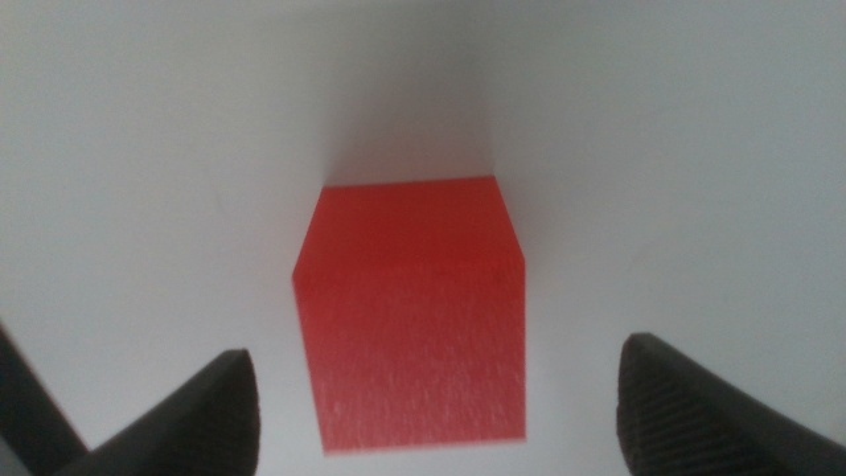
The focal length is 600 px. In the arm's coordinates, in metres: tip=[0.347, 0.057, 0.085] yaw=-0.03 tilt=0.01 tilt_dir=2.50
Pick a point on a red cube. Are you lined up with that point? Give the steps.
Red cube: at (413, 315)
Spot straight below the gripper: (447, 359)
Error right in the image ≈ -0.007 m
Error up in the image ≈ 0.011 m
Image right, in the arm's axes = (cos(yaw), sin(yaw)) = (cos(-0.03), sin(-0.03)) = (1.000, -0.030)
Image up, in the arm's axes = (-sin(yaw), cos(yaw)) = (0.030, 1.000)
Move = error right * image right + error up * image up = -0.007 * (1.000, -0.030) + 0.011 * (0.030, 1.000) = (-0.007, 0.011) m
Target = tip + move = (0.347, 0.057) + (-0.007, 0.011) = (0.340, 0.068) m
Length of the move = sqrt((-0.007)^2 + 0.011^2) = 0.013 m
Lined up (within 0.02 m)? 0.013 < 0.02, so yes
